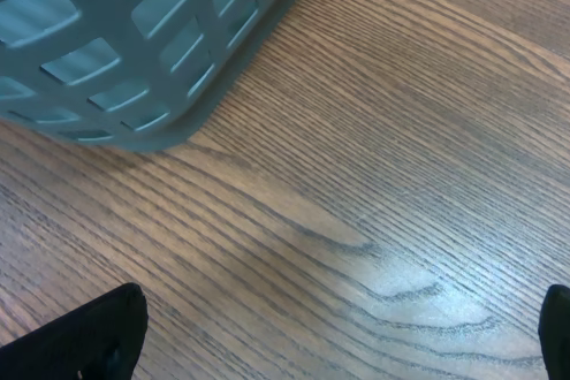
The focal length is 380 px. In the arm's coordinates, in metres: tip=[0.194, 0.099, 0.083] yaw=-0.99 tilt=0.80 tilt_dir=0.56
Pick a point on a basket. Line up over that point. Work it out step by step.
Basket: pixel (89, 92)
Spot straight below the gripper: (331, 306)
Error right in the image ≈ -0.082 m
Error up in the image ≈ 0.067 m
Image right, in the arm's axes = (cos(yaw), sin(yaw)) = (cos(-0.99), sin(-0.99)) = (0.549, -0.836)
Image up, in the arm's axes = (-sin(yaw), cos(yaw)) = (0.836, 0.549)
Move = error right × image right + error up × image up = -0.082 × (0.549, -0.836) + 0.067 × (0.836, 0.549) = (0.011, 0.105) m
Target = tip + move = (0.194, 0.099) + (0.011, 0.105) = (0.205, 0.204) m
Distance to move = √(0.011² + 0.105²) = 0.106 m
Lined up already (within 0.02 m)? 0.106 ≥ 0.02, so no
